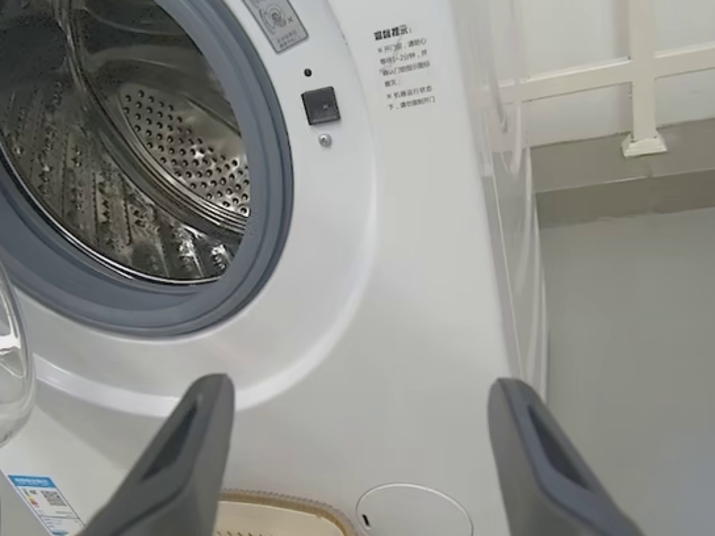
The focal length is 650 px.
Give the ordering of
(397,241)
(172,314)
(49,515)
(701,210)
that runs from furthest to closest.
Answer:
(701,210), (49,515), (172,314), (397,241)

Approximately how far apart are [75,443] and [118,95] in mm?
420

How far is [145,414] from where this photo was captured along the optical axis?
1.913 feet

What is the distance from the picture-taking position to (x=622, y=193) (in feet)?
3.70

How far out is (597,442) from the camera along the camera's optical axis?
0.71 metres

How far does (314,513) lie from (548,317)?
0.53m

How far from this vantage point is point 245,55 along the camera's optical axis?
0.41 metres

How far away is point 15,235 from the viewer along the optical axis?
558mm

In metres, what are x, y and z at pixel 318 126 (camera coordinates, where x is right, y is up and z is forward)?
(-0.026, 0.092, 0.424)

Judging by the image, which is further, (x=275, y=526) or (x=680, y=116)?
(x=680, y=116)

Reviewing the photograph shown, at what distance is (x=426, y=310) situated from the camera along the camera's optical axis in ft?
1.49

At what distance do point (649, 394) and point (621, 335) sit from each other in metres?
0.12

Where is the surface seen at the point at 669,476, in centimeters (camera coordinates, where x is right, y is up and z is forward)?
(31.8, -21.4, 65.4)

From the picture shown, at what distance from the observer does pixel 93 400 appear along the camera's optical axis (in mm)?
593

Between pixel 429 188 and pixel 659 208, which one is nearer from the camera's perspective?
pixel 429 188

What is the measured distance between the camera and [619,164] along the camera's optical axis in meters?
1.16

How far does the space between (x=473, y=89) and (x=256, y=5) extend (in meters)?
0.14

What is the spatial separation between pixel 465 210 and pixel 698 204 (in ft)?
2.87

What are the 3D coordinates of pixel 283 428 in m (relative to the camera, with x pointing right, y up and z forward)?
(-0.066, -0.142, 0.556)

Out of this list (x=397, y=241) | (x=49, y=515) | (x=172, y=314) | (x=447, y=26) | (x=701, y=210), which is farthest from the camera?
(x=701, y=210)

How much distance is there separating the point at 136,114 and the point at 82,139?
0.07 metres

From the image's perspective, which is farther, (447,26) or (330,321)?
(330,321)

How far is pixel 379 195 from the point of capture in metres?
0.42
